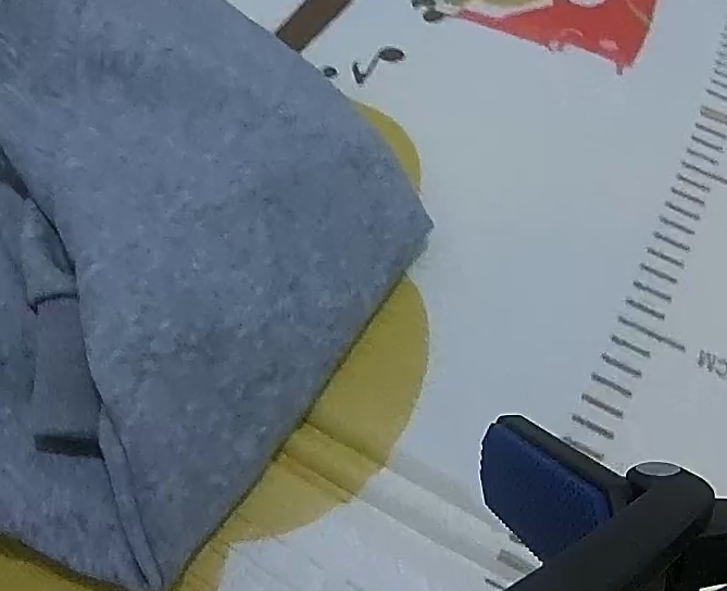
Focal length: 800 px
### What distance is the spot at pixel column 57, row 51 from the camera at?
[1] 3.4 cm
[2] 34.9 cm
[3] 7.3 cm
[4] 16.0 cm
2

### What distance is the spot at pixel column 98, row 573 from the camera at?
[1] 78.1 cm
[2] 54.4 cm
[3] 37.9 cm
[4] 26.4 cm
4

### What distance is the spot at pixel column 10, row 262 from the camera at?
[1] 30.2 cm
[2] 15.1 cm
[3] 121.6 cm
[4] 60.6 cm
1

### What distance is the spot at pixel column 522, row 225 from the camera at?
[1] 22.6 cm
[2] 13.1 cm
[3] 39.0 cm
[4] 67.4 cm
3

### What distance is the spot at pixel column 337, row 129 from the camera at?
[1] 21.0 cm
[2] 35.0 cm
2

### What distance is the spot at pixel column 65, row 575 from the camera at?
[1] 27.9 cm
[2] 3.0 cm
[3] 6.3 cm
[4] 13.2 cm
1

